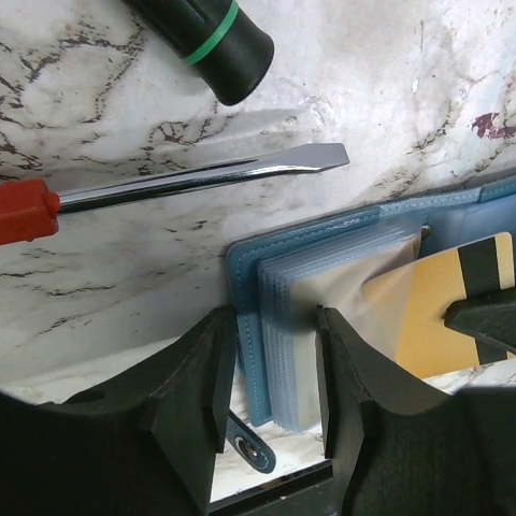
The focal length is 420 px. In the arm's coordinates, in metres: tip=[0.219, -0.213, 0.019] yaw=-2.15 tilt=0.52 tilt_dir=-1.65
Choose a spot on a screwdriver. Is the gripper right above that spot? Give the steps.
Screwdriver: pixel (12, 212)
Where the gripper would land: (274, 316)
Error right in the image ≈ -0.060 m
Error up in the image ≈ 0.062 m
Image right, in the arm's axes = (cos(yaw), sin(yaw)) = (cos(-2.15), sin(-2.15)) = (-0.547, -0.837)
Image up, in the arm's axes = (-sin(yaw), cos(yaw)) = (0.837, -0.547)
Move = error right × image right + error up × image up = -0.060 × (-0.547, -0.837) + 0.062 × (0.837, -0.547) = (0.085, 0.016) m
Goal = tip + move = (0.219, -0.213) + (0.085, 0.016) = (0.304, -0.197) m
Distance to move = √(0.085² + 0.016²) = 0.086 m
Lined up (within 0.02 m)? 0.086 ≥ 0.02, so no
